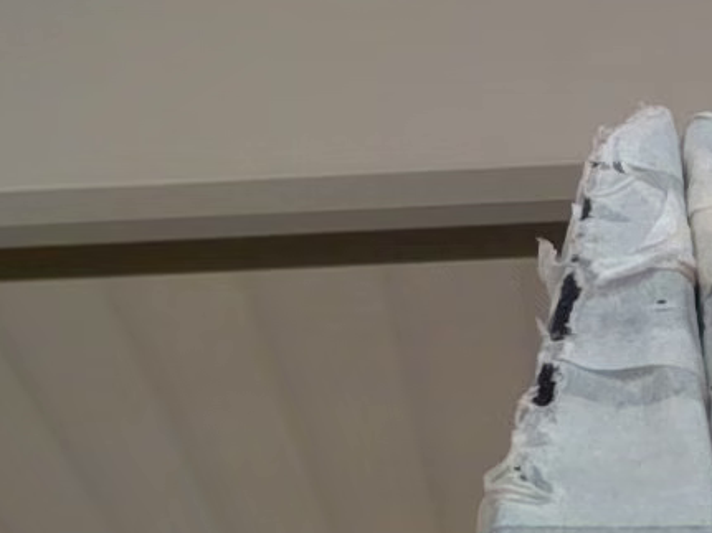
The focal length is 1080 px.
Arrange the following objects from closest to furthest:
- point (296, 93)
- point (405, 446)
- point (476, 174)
1. point (476, 174)
2. point (296, 93)
3. point (405, 446)

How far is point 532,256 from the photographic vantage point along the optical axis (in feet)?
1.119

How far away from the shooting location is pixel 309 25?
1.275 feet

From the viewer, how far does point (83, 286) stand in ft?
1.224

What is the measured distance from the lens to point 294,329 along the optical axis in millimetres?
375

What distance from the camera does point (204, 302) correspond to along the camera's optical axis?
371 mm

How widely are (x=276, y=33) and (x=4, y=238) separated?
11.0 cm

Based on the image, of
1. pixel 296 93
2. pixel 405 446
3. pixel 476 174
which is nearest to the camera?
pixel 476 174

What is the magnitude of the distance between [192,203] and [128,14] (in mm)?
104

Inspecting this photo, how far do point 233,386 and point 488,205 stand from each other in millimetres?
123

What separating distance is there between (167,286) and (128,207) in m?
0.032

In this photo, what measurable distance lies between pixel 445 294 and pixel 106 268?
0.108 m

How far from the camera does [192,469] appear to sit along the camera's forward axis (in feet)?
1.434

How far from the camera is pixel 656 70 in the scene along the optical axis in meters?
0.343

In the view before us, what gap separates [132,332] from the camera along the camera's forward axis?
385 mm

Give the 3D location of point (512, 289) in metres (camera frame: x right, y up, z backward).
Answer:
(0.051, -0.007, -0.350)

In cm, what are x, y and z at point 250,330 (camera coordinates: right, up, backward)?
(-3.3, -2.1, -37.8)

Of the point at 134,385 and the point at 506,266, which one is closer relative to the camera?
the point at 506,266

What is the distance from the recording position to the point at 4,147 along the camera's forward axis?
14.48 inches

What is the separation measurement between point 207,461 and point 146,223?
0.372 feet

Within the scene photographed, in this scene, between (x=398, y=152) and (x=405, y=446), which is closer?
(x=398, y=152)

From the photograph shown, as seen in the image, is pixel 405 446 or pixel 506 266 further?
pixel 405 446

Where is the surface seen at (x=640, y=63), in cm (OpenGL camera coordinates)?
(9.4, 6.7, -34.6)
